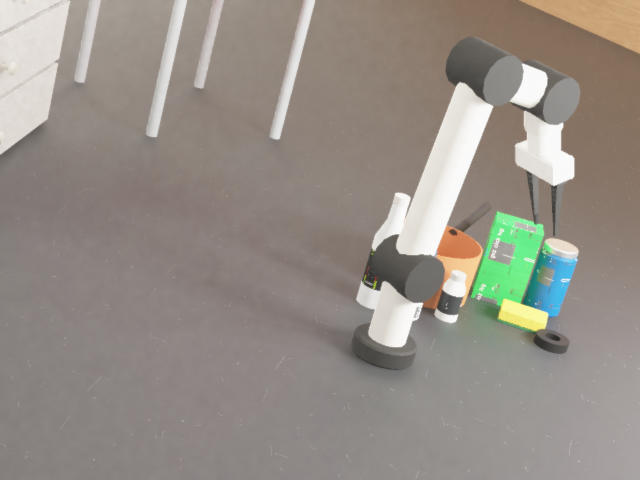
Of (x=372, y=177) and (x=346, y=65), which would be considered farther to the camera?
(x=346, y=65)

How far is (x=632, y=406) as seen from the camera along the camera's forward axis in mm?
2508

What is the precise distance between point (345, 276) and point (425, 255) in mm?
433

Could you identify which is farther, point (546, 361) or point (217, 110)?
point (217, 110)

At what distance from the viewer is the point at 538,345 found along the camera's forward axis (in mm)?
2658

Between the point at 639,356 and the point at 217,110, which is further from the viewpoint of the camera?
the point at 217,110

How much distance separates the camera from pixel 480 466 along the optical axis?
2143 millimetres

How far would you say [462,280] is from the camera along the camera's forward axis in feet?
8.641

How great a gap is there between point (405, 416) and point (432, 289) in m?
0.250

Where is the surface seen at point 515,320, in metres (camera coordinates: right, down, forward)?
(0.397, 0.164, 2.714)

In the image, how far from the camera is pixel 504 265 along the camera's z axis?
277.6cm

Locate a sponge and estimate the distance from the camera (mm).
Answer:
(522,316), 2708 mm

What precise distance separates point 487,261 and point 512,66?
642mm

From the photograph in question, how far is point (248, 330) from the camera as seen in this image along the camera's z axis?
2387 mm

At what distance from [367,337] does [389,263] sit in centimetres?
15.0

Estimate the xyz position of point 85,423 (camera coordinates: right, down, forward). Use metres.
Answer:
(-0.344, 0.269, 1.957)

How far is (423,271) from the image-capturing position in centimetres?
232.8

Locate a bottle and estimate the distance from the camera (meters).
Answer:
(451, 297), 2.637 meters

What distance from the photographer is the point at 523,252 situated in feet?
9.058
